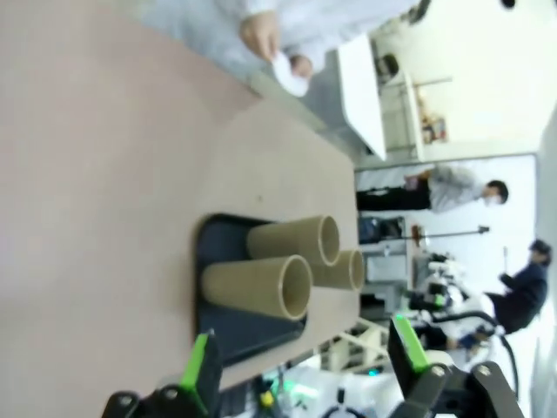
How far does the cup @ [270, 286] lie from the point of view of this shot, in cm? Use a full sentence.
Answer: Along the camera's viewing axis, the cup @ [270, 286] is 40.7 cm out.
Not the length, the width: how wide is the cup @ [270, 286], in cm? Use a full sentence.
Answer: The breadth of the cup @ [270, 286] is about 7.4 cm.
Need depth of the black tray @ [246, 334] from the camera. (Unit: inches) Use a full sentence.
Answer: In camera coordinates, the black tray @ [246, 334] has a depth of 22.3 in.
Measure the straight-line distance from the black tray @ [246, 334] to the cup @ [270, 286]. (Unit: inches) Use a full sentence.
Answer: The estimated distance from the cup @ [270, 286] to the black tray @ [246, 334] is 8.4 in.
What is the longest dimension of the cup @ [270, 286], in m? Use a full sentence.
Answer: Measured along its longest side, the cup @ [270, 286] is about 0.168 m.
